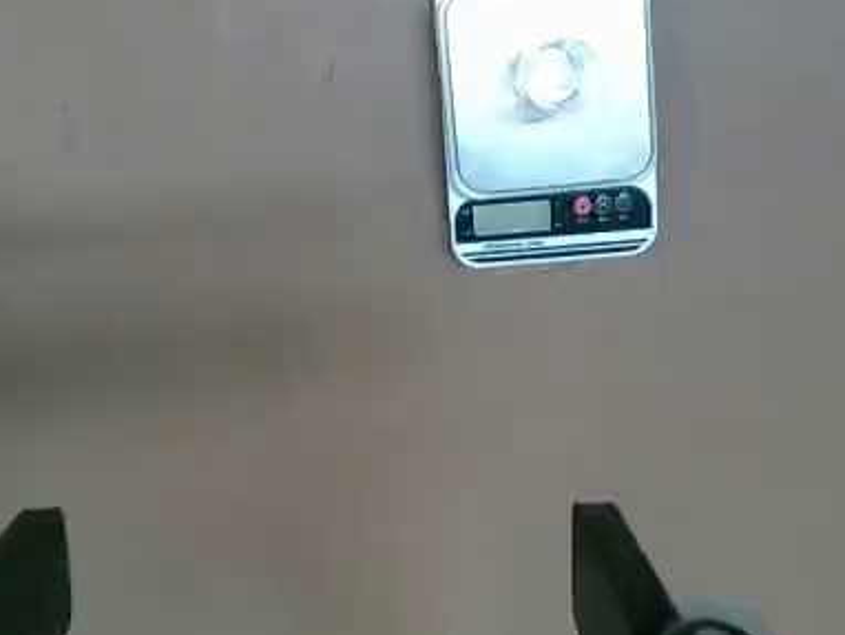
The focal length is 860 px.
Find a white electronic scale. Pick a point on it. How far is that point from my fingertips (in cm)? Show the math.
Where the fingertips would meet: pixel (327, 509), depth ≈ 15.6 cm
White electronic scale: pixel (549, 220), depth ≈ 60.8 cm
Forward = object depth - fingertip depth = 60.8 - 15.6 = 45.2 cm
Right of the fingertips ≈ 13.3 cm
Down from the fingertips ≈ -4.7 cm
Distance = √(forward² + right² + down²) = √(45.2² + 13.3² + (-4.7)²) = 47.3 cm
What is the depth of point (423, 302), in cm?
63.6
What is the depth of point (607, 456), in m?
0.654
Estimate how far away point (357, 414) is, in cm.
65.0
